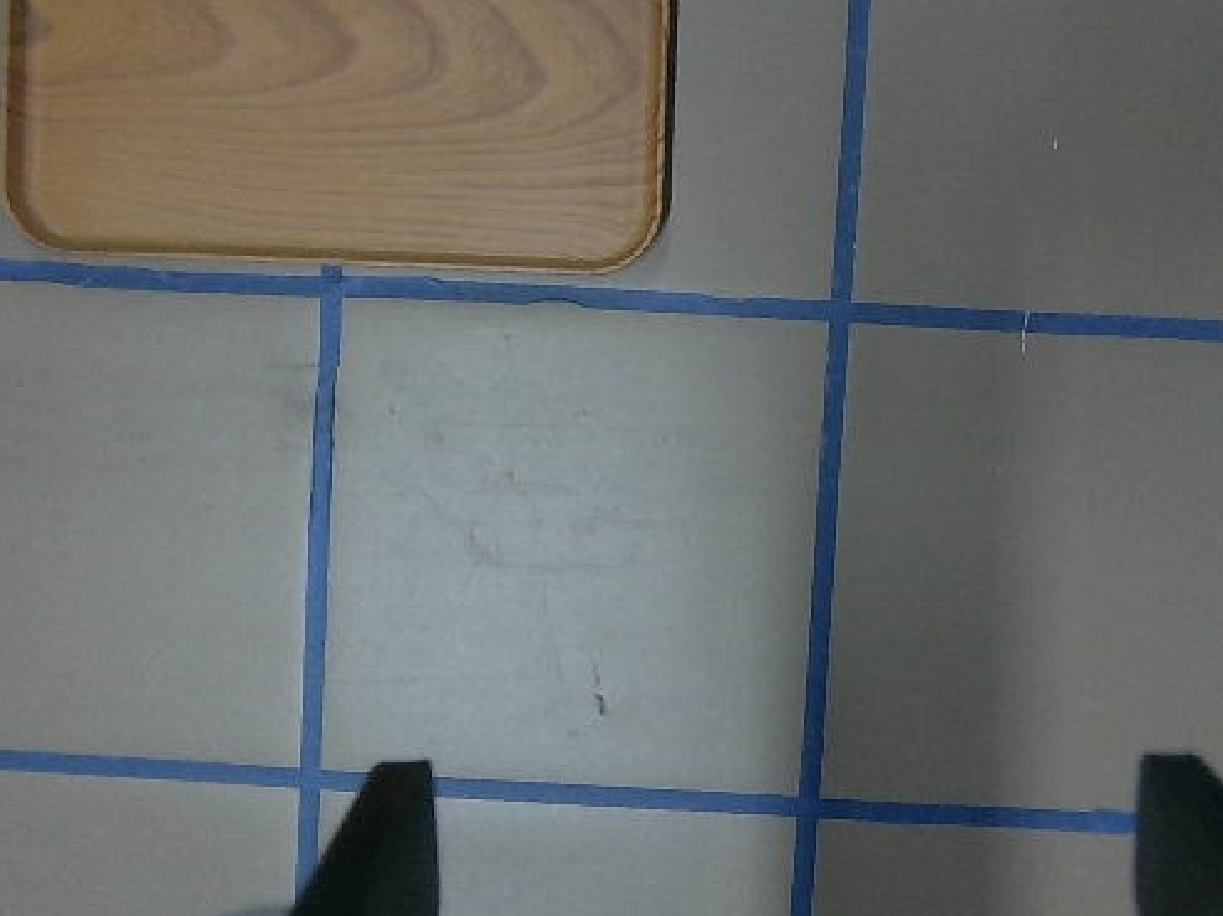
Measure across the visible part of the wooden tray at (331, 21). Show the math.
Physical size ≈ 30.8 cm
Opposite edges: (12, 9), (669, 33)
Size in the image = √((669 - 12)² + (33 - 9)²) = 657 px
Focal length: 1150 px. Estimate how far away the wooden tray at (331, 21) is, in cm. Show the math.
Distance from the camera = focal length × physical size / size in the image = 1150 × 30.8 / 657 = 53.9 cm
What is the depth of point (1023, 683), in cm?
54.8
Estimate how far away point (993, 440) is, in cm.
54.3
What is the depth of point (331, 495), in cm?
54.6
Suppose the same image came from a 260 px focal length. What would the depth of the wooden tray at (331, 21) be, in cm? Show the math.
Distance from the camera = focal length × physical size / size in the image = 260 × 30.8 / 657 = 12.2 cm
